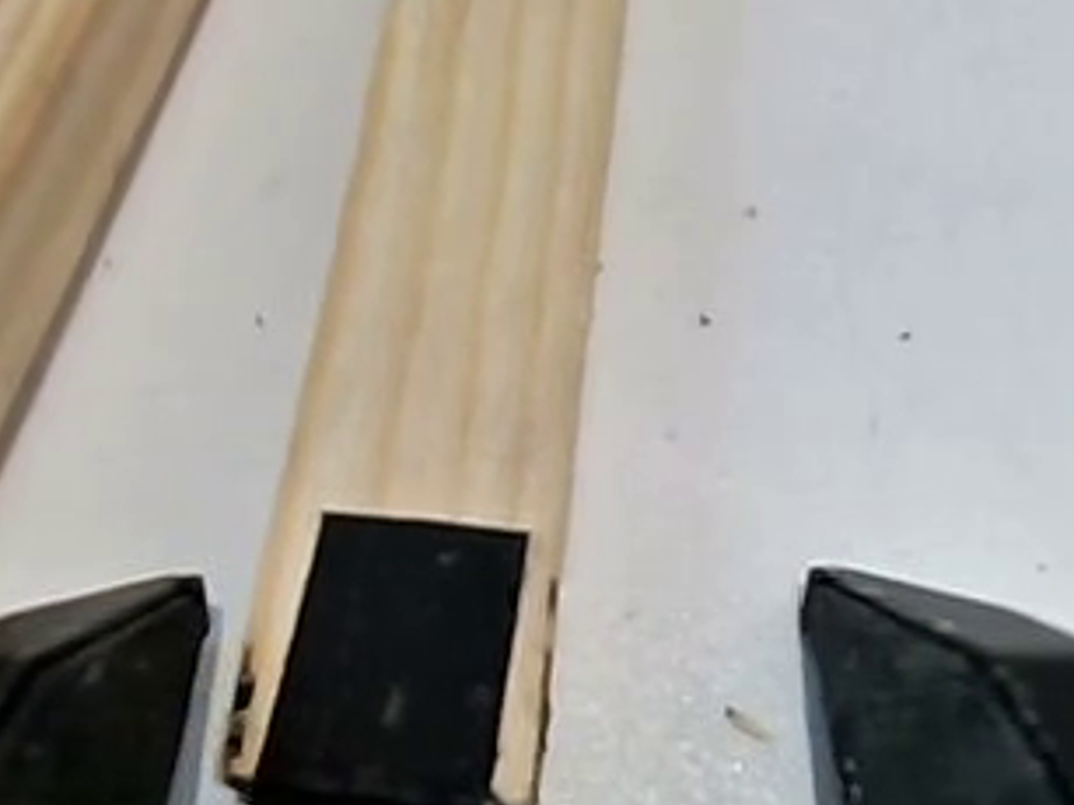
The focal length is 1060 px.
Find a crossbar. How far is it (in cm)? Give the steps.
Location: (453, 260)
Edges: (339, 236), (592, 275)
Apparent span = sqrt((592 - 339)**2 + (275 - 236)**2) = 256 px
True span ~ 2.6 cm
Distance = focal length * true span / apparent span = 1060 * 2.6 / 256 = 10.8 cm
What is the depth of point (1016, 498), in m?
0.104
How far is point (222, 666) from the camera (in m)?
0.105
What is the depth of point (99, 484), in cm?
11.4
